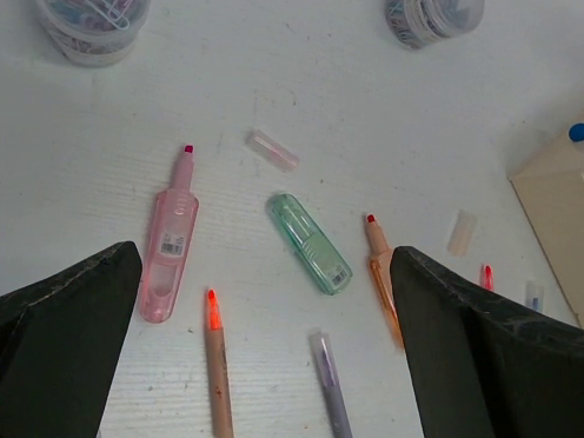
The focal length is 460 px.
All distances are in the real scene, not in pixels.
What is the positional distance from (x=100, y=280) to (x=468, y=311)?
8.9 centimetres

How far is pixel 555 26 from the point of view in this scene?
49.3 centimetres

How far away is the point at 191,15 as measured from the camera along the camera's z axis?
31.6cm

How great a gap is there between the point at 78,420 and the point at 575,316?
51.5 centimetres

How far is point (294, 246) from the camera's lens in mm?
341

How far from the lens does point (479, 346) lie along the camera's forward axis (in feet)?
0.284

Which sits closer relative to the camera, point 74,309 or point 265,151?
point 74,309

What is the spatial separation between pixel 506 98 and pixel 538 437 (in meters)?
0.450

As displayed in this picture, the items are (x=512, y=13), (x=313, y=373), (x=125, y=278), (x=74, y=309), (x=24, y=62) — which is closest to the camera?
(x=74, y=309)

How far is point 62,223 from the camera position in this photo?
0.907 ft

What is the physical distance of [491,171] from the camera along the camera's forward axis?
44.2 centimetres

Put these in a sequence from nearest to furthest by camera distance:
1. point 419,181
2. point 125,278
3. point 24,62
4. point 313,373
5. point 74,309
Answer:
point 74,309
point 125,278
point 24,62
point 313,373
point 419,181

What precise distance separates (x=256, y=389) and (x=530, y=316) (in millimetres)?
270

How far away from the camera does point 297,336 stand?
1.133 feet

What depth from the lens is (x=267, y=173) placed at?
0.338 meters

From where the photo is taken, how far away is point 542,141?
1.561 ft

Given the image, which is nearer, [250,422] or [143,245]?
[143,245]

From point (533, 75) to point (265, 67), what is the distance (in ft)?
0.993

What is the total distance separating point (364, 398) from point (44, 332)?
0.321 metres

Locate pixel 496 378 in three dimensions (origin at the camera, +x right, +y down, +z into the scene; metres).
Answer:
(0.035, 0.027, 0.080)

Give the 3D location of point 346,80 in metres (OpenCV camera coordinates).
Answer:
(0.044, -0.112, 0.372)

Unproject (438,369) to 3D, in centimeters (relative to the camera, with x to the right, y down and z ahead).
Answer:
(3.4, 3.5, 10.9)

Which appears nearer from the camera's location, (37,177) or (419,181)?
(37,177)
